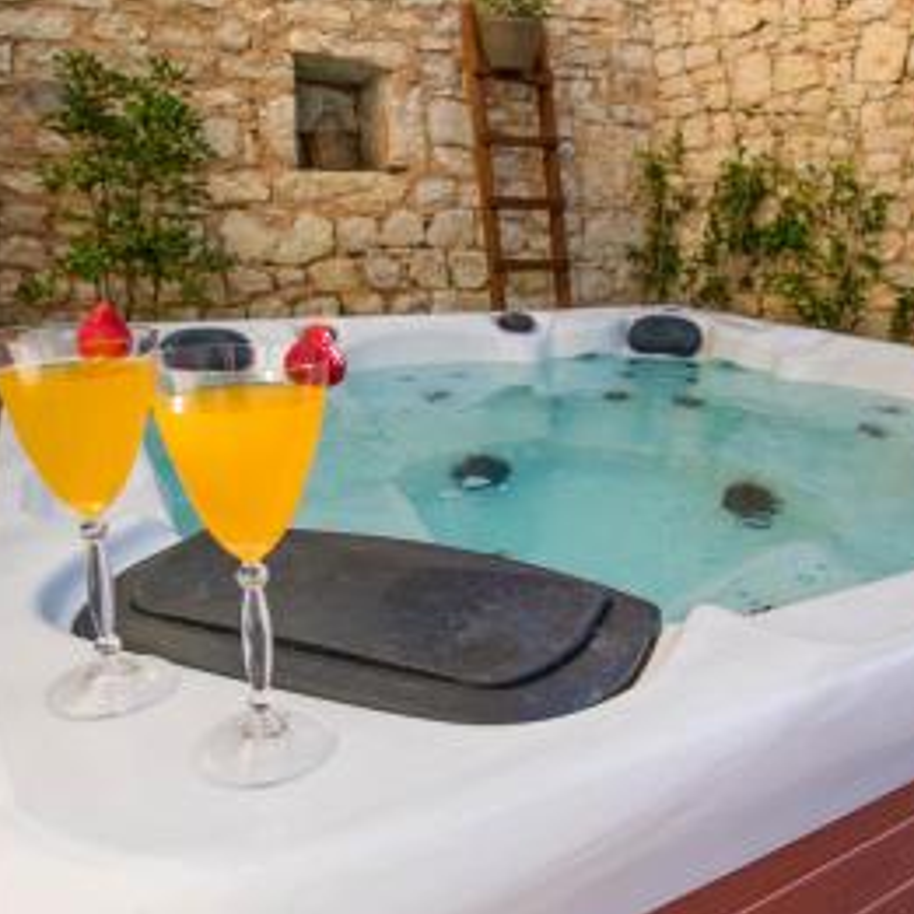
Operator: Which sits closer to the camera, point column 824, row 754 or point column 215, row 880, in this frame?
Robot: Point column 215, row 880
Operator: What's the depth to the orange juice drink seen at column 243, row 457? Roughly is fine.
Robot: Approx. 20 inches
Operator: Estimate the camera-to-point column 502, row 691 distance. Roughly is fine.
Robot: Approx. 22 inches
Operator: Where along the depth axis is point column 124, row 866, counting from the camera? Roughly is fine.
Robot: Approx. 18 inches
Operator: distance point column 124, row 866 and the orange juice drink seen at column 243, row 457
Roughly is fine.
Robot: Approx. 8 inches
